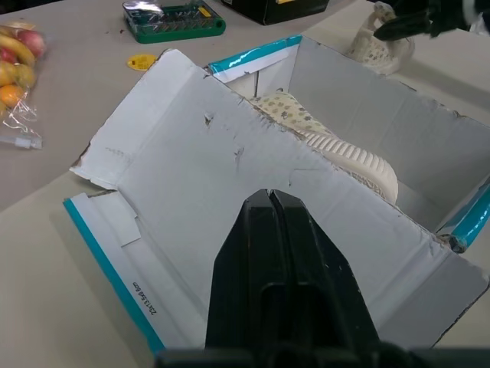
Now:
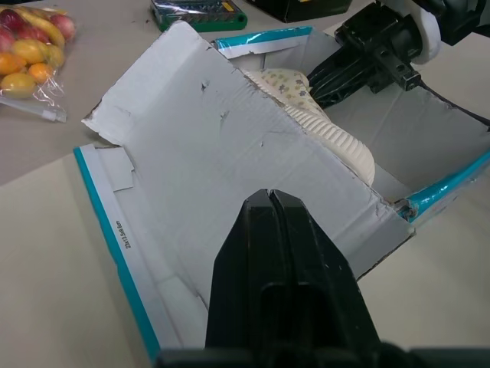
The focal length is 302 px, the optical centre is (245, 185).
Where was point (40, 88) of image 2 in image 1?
[10, 114]
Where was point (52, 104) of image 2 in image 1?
[25, 130]
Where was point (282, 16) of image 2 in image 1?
[261, 19]
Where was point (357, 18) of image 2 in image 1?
moved
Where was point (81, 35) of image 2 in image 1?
[52, 50]
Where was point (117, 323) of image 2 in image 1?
out of view
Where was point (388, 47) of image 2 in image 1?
moved
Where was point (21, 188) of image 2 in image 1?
out of view
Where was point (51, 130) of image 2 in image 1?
[27, 159]
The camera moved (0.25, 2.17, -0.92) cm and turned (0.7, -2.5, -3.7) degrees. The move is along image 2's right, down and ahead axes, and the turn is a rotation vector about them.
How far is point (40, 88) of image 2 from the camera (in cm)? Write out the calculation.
Match in image 1: (10, 114)
Lens distortion: too large to triangulate
Estimated depth ~ 32.8 cm
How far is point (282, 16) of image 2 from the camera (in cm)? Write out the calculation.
Match in image 1: (261, 19)
Lens distortion: small
With the camera's turn undone = (261, 19) rotated by (-0.7, 2.5, 3.7) degrees = (285, 25)
Parallax in y = 25 - 16 = 9 px, too small to triangulate
Estimated depth ~ 56.2 cm
